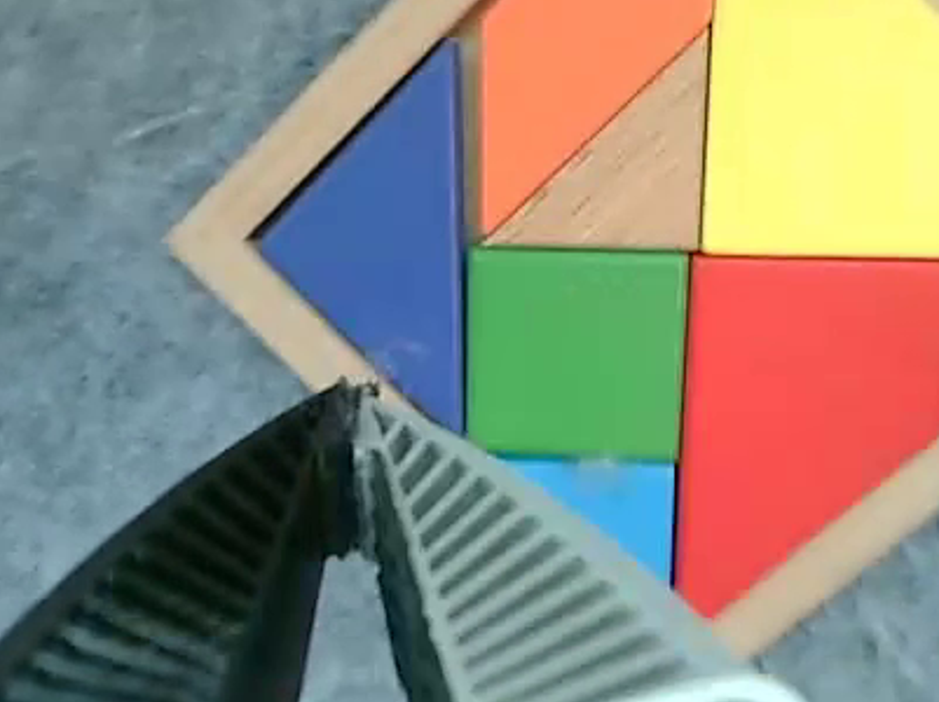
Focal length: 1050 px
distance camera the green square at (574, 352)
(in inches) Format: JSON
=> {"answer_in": 6.8}
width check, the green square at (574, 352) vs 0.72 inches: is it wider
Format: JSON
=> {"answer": true}
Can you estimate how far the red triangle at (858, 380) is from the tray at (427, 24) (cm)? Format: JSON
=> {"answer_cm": 8.9}
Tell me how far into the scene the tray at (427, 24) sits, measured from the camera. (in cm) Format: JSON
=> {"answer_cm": 16.8}
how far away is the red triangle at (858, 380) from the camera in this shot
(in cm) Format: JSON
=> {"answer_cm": 16.9}
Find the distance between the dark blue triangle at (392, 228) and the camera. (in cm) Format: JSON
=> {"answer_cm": 17.5}
